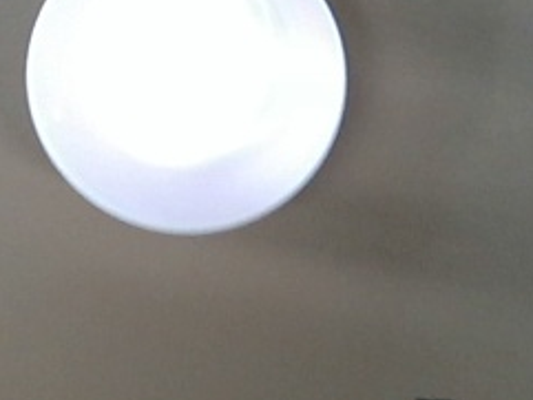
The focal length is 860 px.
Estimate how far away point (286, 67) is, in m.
0.343
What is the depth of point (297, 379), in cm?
39.8
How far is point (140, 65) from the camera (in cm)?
34.2
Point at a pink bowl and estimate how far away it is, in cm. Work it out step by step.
Position in the image: (189, 74)
Endpoints: (33, 26), (340, 128)
Size in the image = sqrt((340 - 33)**2 + (128 - 26)**2) = 324 px
Actual size ~ 12.6 cm
Depth = focal length * actual size / size in the image = 860 * 12.6 / 324 = 33.4 cm
